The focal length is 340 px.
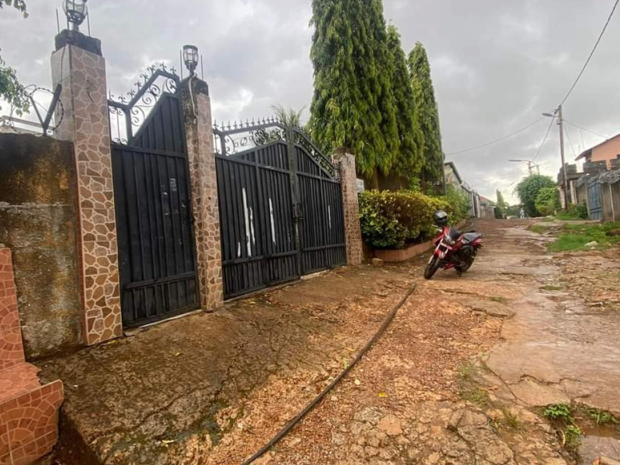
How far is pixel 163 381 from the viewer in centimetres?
253

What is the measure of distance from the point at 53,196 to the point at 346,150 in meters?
6.29

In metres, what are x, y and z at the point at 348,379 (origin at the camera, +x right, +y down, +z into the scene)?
(0.30, 1.18, 2.79)

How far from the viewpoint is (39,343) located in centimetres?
263

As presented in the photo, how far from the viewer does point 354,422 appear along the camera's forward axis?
7.30ft

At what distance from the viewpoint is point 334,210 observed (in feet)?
24.6

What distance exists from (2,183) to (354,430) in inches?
123

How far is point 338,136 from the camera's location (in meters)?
10.1

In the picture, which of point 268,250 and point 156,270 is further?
point 268,250

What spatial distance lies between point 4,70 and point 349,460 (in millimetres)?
6336

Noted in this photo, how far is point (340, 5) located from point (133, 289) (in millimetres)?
10170

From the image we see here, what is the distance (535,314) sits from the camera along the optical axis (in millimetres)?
4151

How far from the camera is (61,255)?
282 centimetres

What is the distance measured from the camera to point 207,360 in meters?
2.92

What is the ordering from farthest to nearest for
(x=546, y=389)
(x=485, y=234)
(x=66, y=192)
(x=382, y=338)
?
1. (x=485, y=234)
2. (x=382, y=338)
3. (x=66, y=192)
4. (x=546, y=389)

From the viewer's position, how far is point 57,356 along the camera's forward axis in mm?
2723

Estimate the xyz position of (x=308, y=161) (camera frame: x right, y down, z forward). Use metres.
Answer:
(-0.05, -1.43, 6.76)

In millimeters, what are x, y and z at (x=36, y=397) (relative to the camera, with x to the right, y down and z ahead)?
(-1604, 958, 1948)

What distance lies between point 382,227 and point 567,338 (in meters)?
5.26

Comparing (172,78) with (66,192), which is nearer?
(66,192)

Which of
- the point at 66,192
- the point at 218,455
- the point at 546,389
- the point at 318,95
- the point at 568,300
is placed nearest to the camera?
the point at 218,455

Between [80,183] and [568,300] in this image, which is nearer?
[80,183]

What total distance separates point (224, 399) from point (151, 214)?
218 cm
